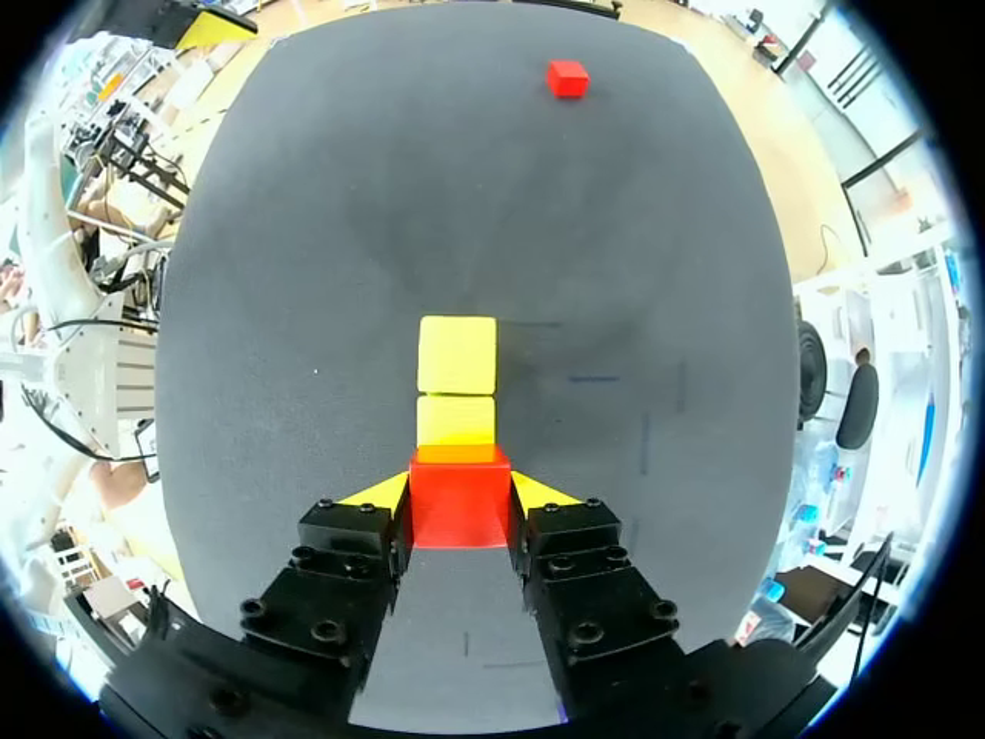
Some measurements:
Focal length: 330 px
Query: How far should the jaws open to grab the yellow cube at x=456, y=347? Report lengths in centimetres. Just the number.
Result: 3.0
